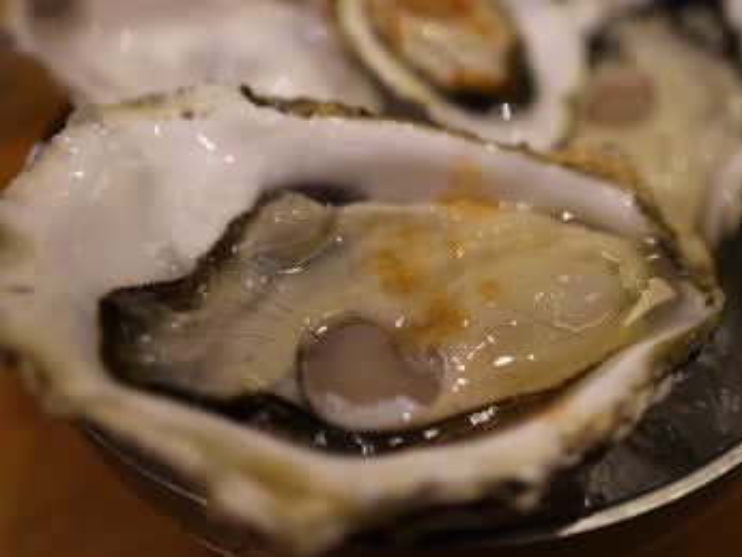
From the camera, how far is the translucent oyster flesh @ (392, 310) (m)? 0.265 meters
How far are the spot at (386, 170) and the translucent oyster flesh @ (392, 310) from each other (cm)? 2.5 centimeters
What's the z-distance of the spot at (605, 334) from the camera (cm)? 25.9 centimeters
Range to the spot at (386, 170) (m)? 0.273 meters
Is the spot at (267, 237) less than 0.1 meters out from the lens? no
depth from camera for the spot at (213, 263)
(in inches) 10.4 inches
